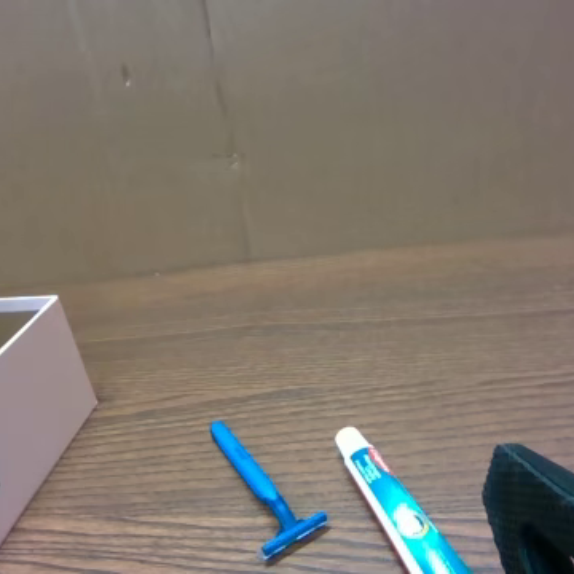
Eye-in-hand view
<question>If a line-scan sensor read this frame column by column starting from the left edge, which would it capture first, the toothpaste tube seen at (x=423, y=549) or the blue razor seen at (x=295, y=528)?</question>
<answer>the blue razor</answer>
<question>If the gripper closed right now aiming at the toothpaste tube seen at (x=423, y=549), on which side of the toothpaste tube seen at (x=423, y=549), from the camera's view, would the gripper close, right or left?</question>
<answer>left</answer>
